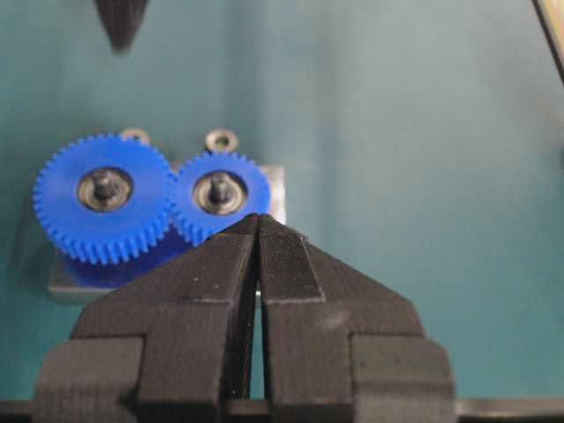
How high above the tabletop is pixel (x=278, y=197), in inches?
0.8 inches
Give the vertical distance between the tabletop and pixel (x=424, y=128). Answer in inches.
0.0 inches
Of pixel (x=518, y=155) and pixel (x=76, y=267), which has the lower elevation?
pixel (x=518, y=155)
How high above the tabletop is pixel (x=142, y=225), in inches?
2.6 inches
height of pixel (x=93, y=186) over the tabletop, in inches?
3.0 inches
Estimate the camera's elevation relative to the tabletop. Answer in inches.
14.3 inches
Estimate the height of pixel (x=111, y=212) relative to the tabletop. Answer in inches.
2.6 inches
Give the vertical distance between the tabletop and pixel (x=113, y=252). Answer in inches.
2.3 inches
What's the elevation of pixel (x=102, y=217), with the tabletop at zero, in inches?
2.6 inches
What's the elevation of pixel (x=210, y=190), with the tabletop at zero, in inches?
2.9 inches
